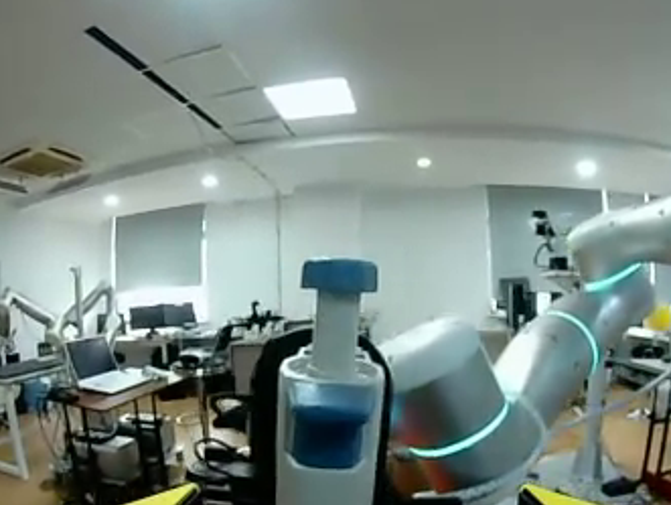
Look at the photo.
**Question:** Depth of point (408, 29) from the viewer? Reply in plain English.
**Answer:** Its depth is about 221cm.

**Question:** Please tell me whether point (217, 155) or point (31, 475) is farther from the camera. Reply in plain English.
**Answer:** Point (217, 155), I'd say.

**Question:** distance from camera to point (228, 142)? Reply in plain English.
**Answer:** Close to 393cm.

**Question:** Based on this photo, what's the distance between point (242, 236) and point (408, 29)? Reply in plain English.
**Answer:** Roughly 392cm.

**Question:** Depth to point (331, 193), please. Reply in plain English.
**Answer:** Estimated at 540cm.

